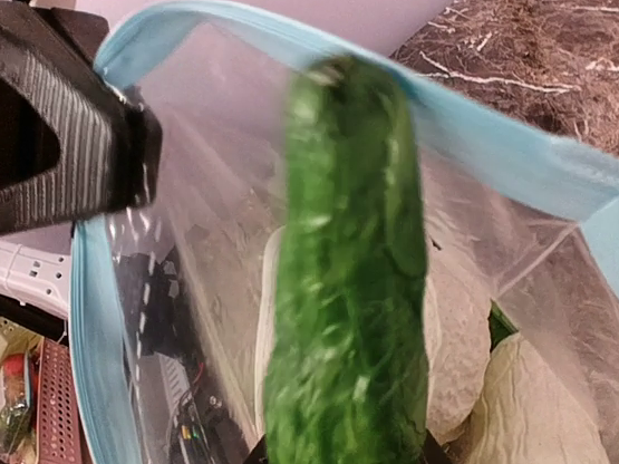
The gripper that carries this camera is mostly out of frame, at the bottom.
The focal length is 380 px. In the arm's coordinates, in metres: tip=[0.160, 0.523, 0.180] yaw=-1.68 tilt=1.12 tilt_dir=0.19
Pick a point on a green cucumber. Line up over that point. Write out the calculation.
Green cucumber: pixel (348, 368)
Where the gripper would land: (481, 454)
Offset right in the image ≈ 0.023 m, after correcting for the viewing angle (in raw pixels, the point is left of the landing spot)
Offset up in the image ≈ 0.009 m
Image right, in the arm's axes = (cos(yaw), sin(yaw)) = (cos(-1.68), sin(-1.68)) = (-0.109, -0.994)
Image up, in the arm's axes = (-sin(yaw), cos(yaw)) = (0.994, -0.109)
Move = offset right · image right + offset up · image up = 0.023 · (-0.109, -0.994) + 0.009 · (0.994, -0.109) = (0.006, -0.024) m
New position = tip + move = (0.160, 0.523) + (0.006, -0.024) = (0.166, 0.499) m
Length of the move = √(0.006² + (-0.024)²) = 0.025 m
Lined up to begin with (within 0.02 m)? 0.025 ≥ 0.02, so no
